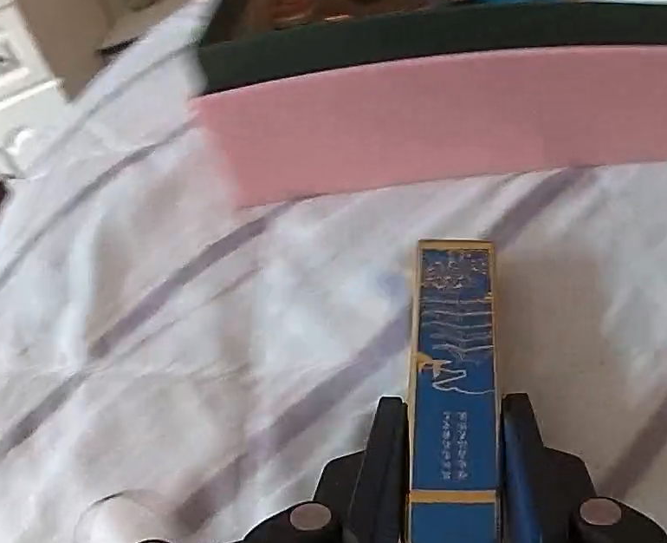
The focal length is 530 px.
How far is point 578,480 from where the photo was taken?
0.079 metres

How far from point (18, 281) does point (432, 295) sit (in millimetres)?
151

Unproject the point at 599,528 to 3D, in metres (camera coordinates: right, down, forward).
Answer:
(0.037, 0.038, 0.064)

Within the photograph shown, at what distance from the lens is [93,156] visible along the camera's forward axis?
20.6 centimetres

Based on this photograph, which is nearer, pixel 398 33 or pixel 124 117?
pixel 398 33

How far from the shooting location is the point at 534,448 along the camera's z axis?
0.089 meters

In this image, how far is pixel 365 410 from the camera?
4.80 inches

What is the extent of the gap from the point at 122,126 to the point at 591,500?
0.218 meters

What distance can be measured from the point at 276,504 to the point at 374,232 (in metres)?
0.079

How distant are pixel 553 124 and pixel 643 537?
4.55 inches

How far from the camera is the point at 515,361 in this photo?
121 mm

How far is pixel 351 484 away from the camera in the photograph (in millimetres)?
87

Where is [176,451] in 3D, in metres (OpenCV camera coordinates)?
(-0.041, 0.044, 0.125)

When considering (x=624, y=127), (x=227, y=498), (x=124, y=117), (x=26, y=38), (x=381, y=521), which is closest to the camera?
(x=381, y=521)

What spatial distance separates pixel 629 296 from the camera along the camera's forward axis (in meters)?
0.123

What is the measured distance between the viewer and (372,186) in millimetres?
161

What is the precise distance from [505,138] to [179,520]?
13.4cm

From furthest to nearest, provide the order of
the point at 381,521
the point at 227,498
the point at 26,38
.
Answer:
1. the point at 26,38
2. the point at 227,498
3. the point at 381,521

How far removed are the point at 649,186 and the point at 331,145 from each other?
9.8 cm

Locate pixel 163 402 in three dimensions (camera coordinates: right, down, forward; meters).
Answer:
(-0.046, 0.034, 0.134)

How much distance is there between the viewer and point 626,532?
0.201 feet

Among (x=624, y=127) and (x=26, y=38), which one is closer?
(x=624, y=127)

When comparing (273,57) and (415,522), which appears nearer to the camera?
(415,522)
